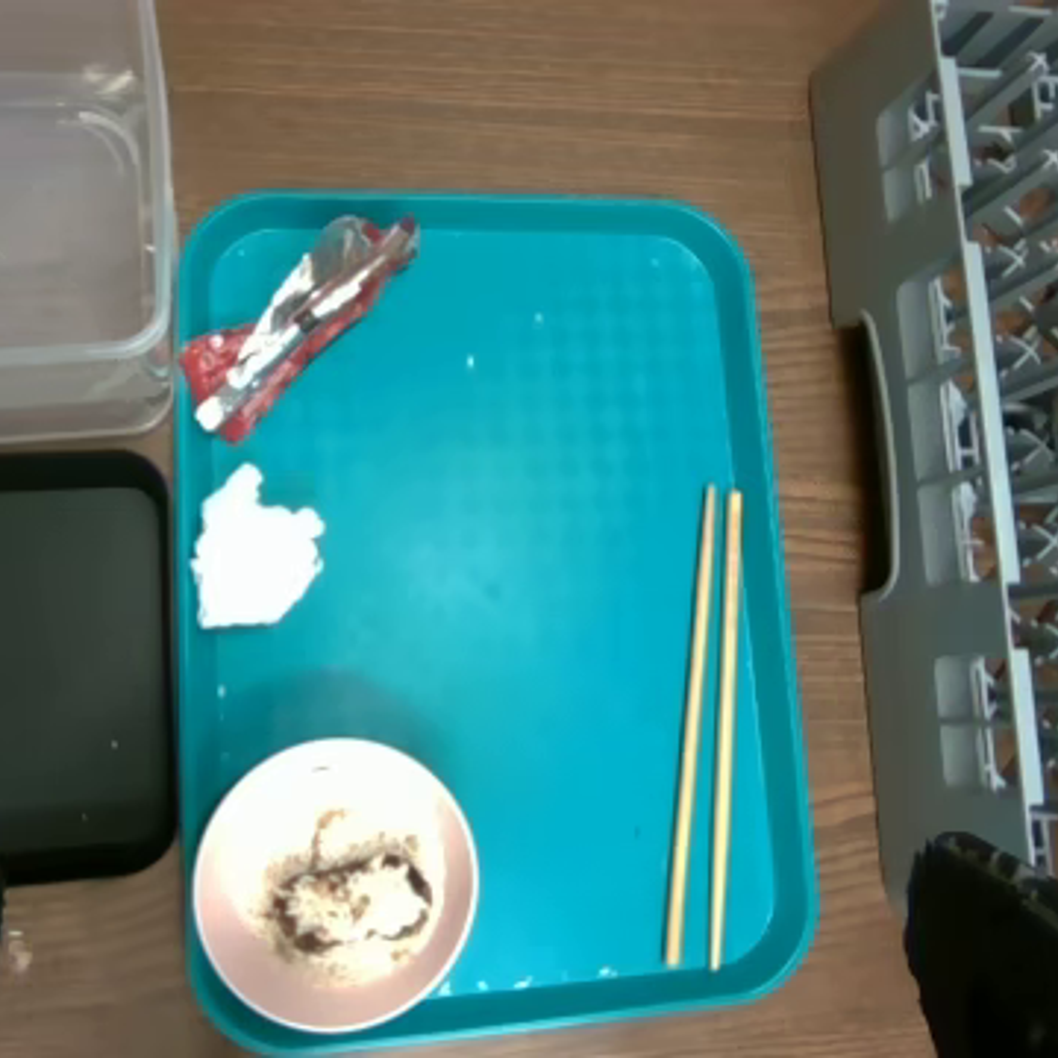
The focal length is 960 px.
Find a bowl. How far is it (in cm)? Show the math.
Pixel: (348, 777)
Opposite edges: (234, 988), (439, 782)
Apparent span = sqrt((439 - 234)^2 + (988 - 782)^2) = 291 px
Real span ≈ 12.0 cm
Distance from the camera = focal length * real span / apparent span = 960 * 12.0 / 291 = 39.6 cm
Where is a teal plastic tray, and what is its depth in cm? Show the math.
Pixel: (509, 427)
Opposite edges: (177, 628), (785, 595)
Apparent span = sqrt((785 - 177)^2 + (628 - 595)^2) = 609 px
Real span ≈ 30.5 cm
Distance from the camera = focal length * real span / apparent span = 960 * 30.5 / 609 = 48.1 cm
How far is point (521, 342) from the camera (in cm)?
50.6
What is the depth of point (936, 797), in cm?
45.8
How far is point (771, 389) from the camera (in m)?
0.530
